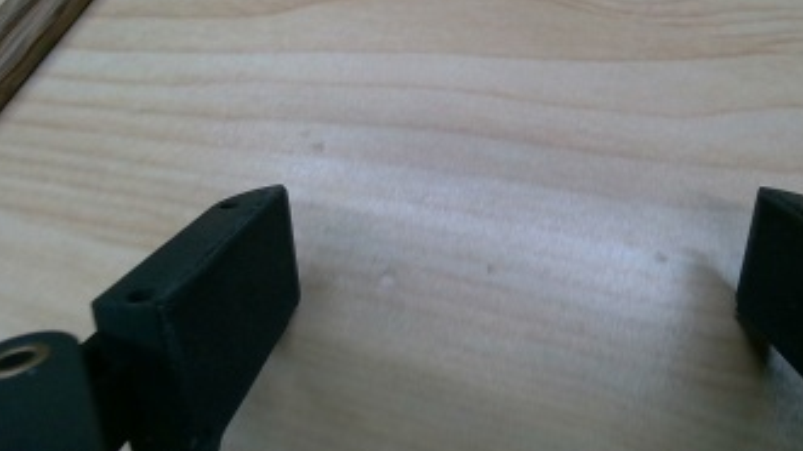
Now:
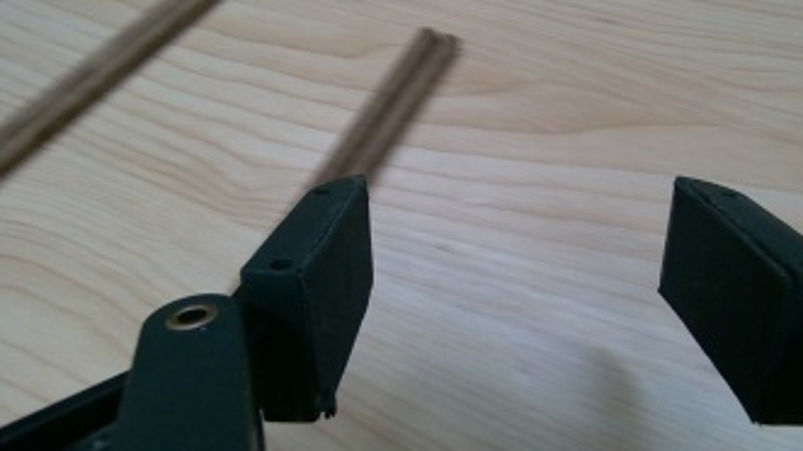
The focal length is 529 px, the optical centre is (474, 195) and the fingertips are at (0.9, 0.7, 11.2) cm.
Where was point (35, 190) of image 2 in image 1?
out of view
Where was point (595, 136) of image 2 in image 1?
[308, 14]
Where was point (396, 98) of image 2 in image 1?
out of view
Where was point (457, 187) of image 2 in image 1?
[123, 93]
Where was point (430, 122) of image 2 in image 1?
[103, 15]
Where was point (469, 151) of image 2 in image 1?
[146, 47]
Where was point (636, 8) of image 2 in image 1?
out of view
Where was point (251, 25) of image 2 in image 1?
out of view
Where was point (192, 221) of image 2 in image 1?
out of view
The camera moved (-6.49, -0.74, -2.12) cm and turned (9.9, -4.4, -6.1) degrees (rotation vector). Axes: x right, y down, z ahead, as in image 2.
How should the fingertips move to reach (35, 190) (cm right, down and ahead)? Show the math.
Same point in image 1: out of view, so can't triangulate
Estimated depth ≈ 15.2 cm
Right of the camera ≈ -12.8 cm
Down from the camera ≈ -0.2 cm
From the fingertips = (right, down, depth) - fingertips = (-12.8, -0.2, 15.2) - (0.9, 0.7, 11.2) = (-13.7, -0.9, 4.0) cm
Between the fingers? no
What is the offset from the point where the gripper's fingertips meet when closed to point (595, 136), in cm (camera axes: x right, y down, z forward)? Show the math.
Same point in image 1: (308, 14)
Lens distortion: small
Without the rotation = (308, 14) rotated by (-9.9, 4.4, 6.1) degrees = (372, 100)
Parallax in x = 372 - 595 = -223 px
Pixels from centre = 372 - 474 = -102 px
Depth = (focal length * move right - pixels from centre * move ahead) / parallax = (529 * (-6.49) - (-102) * (-2.12)) / (-223) = (-3433.21 - 216.24) / (-223) = -3649.45 / (-223) = 16.4 cm
Right of the camera = (x - centre x) * depth / focal length = (595 - 474) * 16.4 / 529 = 3.8 cm
Down from the camera = (y - centre y) * depth / focal length = (136 - 195) * 16.4 / 529 = -1.8 cm
From the fingertips = (right, down, depth) - fingertips = (3.8, -1.8, 16.4) - (0.9, 0.7, 11.2) = (2.9, -2.5, 5.2) cm
Between the fingers? no
